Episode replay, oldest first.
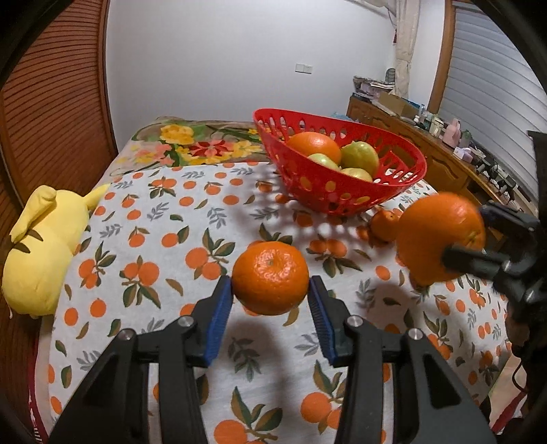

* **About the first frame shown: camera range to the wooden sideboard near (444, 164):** 1001 mm.
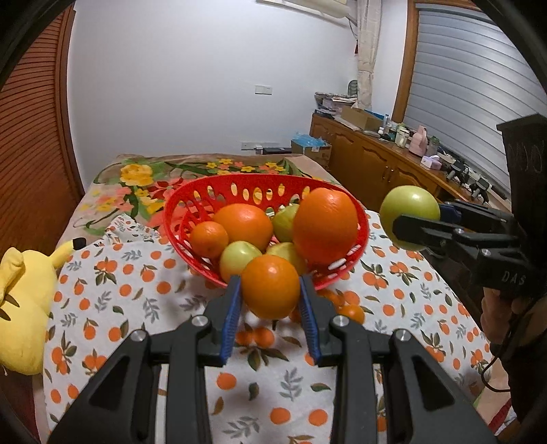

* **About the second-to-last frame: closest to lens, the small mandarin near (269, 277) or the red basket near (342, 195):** The small mandarin.
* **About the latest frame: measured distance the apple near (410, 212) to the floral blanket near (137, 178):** 1194 mm.
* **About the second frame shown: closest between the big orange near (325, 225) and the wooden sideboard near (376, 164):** The big orange.
